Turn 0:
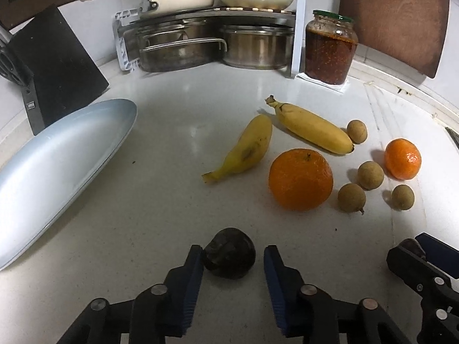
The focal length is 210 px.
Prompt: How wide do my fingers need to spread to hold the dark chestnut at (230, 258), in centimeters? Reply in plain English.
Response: Best guess: 2.7 cm.

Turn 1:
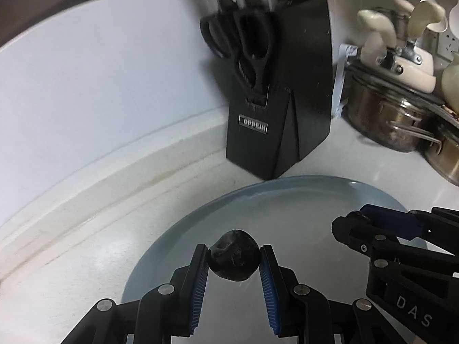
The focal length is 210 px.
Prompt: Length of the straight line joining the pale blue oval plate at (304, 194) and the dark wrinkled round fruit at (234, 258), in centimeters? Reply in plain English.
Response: About 14.7 cm.

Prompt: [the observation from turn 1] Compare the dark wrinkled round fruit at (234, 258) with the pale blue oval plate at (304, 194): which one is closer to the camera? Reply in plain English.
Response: That would be the dark wrinkled round fruit.

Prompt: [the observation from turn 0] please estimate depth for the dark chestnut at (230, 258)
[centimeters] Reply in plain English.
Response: About 10.6 cm from the camera.

